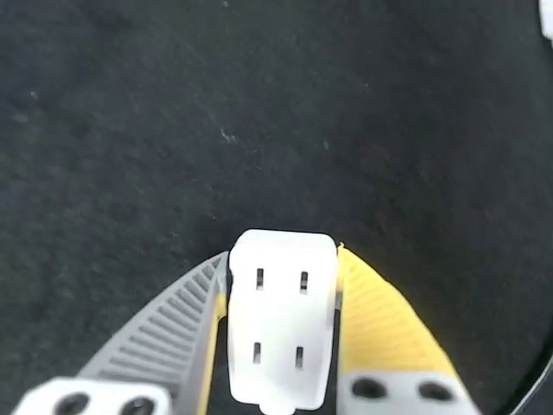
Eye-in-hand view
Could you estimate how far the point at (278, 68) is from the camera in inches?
Approximately 4.7 in.
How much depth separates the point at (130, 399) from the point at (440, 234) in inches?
by 2.7 in
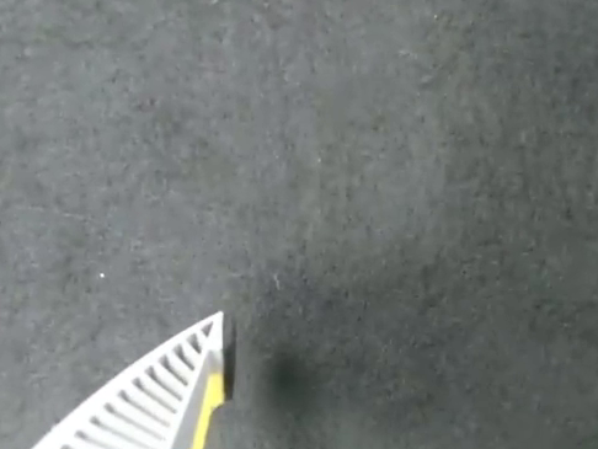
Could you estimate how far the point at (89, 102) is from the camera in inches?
Approximately 5.8 in.
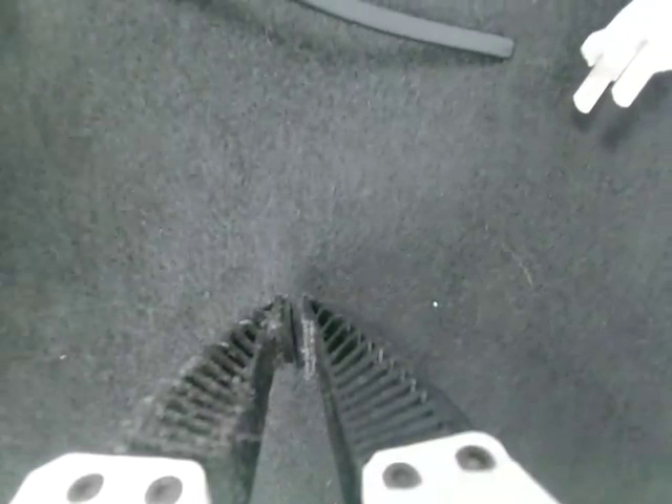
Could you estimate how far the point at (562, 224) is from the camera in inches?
Approximately 5.4 in.
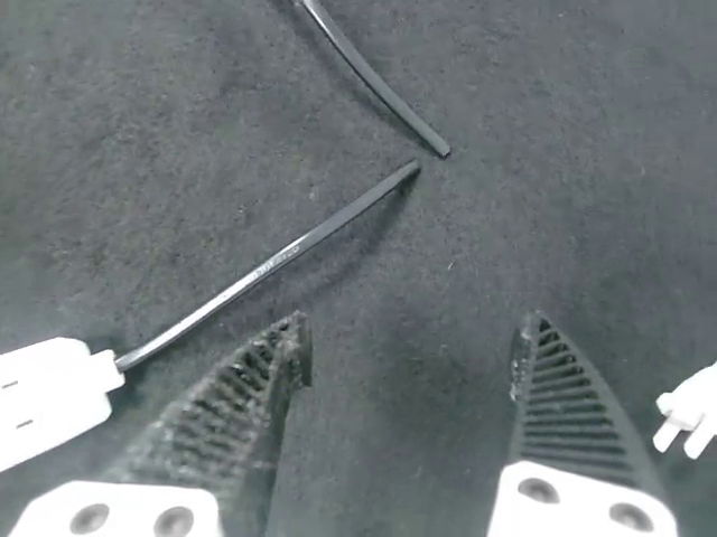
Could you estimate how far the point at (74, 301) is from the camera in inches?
Approximately 6.6 in.
